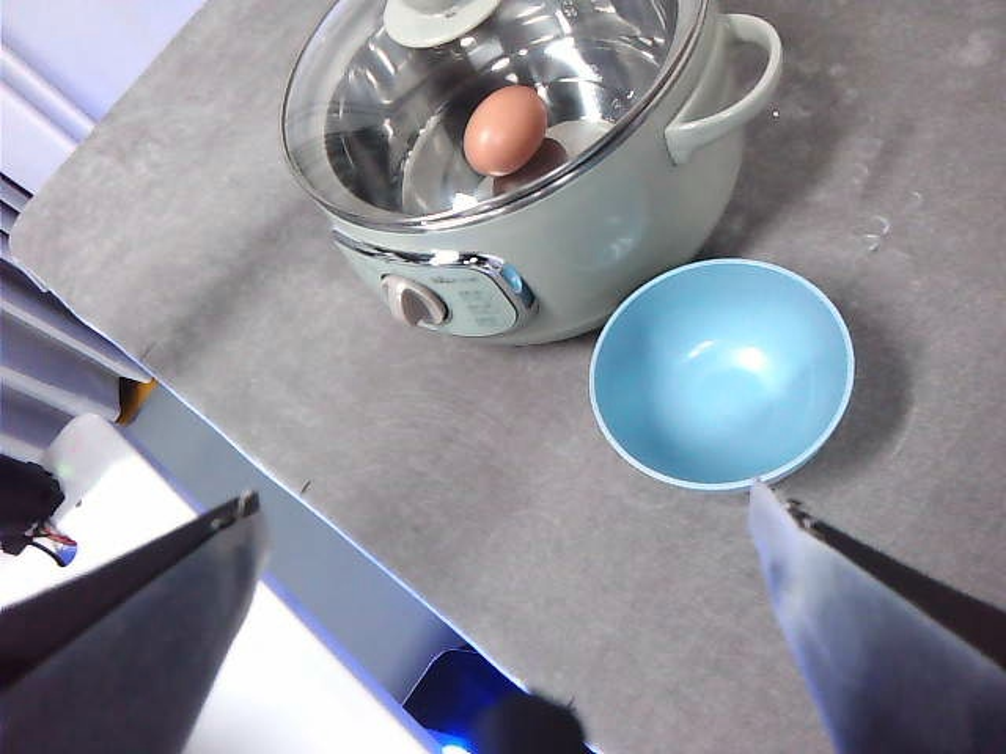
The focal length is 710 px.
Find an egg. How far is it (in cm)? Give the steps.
Location: (506, 129)
Endpoints: (470, 166), (539, 98)
Apparent size = √((539 − 470)² + (166 − 98)²) = 97 px
Physical size ≈ 5.8 cm
Depth = focal length × physical size / apparent size = 710 × 5.8 / 97 = 42.5 cm
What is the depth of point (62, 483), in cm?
55.9
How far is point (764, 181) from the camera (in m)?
0.44
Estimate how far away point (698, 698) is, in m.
0.33
